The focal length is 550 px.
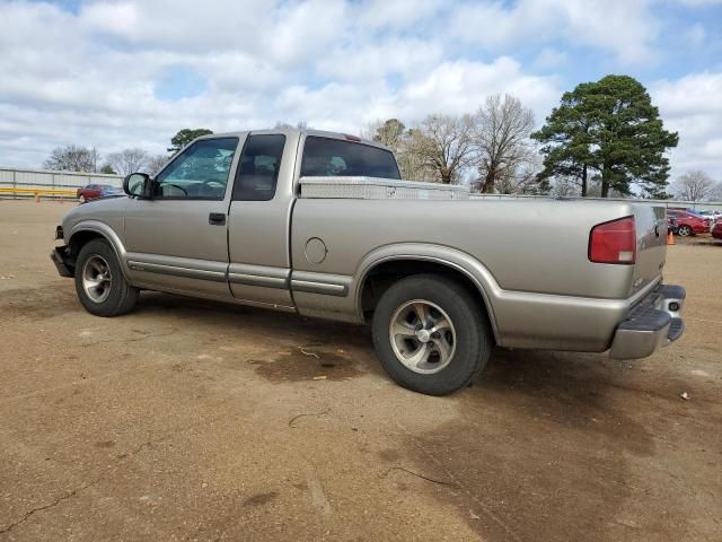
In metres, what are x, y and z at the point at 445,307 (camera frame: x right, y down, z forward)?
(0.55, 0.24, 3.62)

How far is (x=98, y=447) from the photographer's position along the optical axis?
9.70ft

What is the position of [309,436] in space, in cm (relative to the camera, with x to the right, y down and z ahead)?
(-29, 94, 316)

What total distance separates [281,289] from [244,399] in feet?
3.20

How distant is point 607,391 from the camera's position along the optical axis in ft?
13.6

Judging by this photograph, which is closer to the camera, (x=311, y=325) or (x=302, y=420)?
(x=302, y=420)

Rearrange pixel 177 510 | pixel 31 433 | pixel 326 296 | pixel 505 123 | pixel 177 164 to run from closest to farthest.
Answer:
1. pixel 177 510
2. pixel 31 433
3. pixel 326 296
4. pixel 177 164
5. pixel 505 123

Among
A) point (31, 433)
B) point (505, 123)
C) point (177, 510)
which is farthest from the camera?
point (505, 123)

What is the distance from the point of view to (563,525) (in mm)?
2406

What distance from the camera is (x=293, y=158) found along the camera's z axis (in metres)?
4.49

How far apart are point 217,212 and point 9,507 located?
108 inches

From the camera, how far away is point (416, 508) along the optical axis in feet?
8.18

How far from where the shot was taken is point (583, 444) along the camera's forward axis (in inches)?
127

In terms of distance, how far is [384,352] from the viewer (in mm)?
3926

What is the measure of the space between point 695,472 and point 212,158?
4.25 m

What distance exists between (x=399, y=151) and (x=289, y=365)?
4880 cm

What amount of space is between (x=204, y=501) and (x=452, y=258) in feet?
6.59

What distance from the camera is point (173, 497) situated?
2.52m

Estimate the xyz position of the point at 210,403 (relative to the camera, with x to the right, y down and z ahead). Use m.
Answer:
(-0.97, 0.86, 3.57)

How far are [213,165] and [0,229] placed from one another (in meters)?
14.7

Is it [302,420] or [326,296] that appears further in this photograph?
[326,296]

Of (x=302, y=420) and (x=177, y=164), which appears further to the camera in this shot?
(x=177, y=164)

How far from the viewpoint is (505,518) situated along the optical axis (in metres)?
2.44
